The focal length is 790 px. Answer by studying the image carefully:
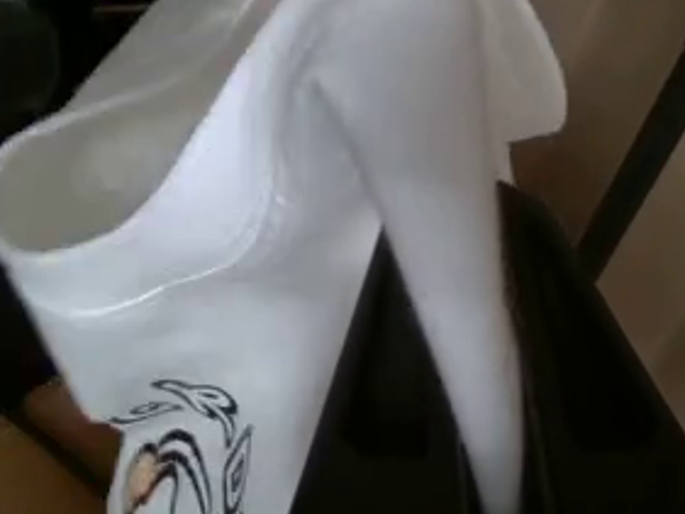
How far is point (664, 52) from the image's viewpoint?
1.810 feet

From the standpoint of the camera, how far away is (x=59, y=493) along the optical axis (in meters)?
1.219

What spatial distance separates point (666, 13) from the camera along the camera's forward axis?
0.534m

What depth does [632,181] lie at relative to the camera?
38.2cm

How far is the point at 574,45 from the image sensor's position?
590 millimetres

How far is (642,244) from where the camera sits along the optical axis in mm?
662

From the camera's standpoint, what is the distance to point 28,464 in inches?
48.80

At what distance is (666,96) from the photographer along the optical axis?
35.2cm

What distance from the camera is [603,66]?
0.584 m
